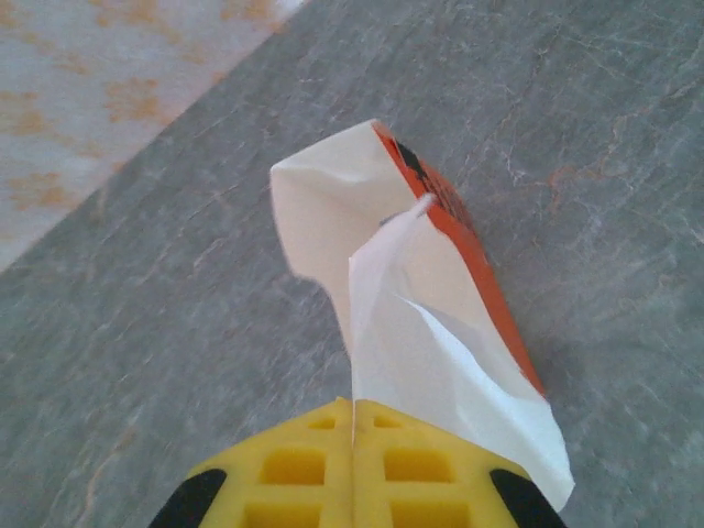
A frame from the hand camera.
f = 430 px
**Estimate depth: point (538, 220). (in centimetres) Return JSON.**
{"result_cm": 26.2}

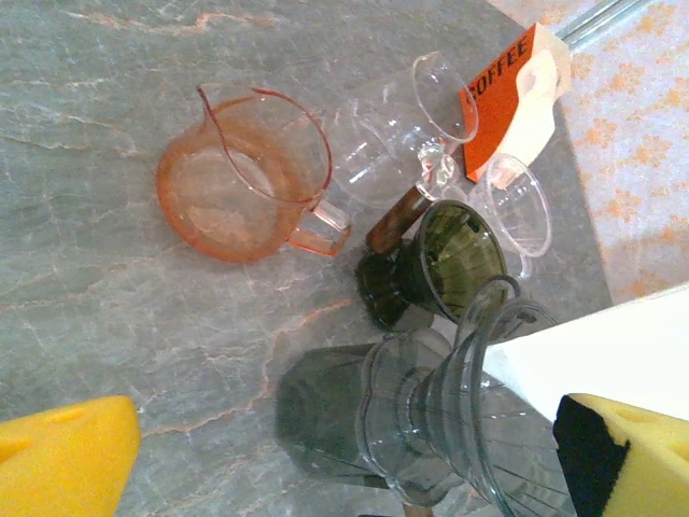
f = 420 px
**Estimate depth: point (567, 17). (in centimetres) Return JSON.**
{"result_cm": 76.8}

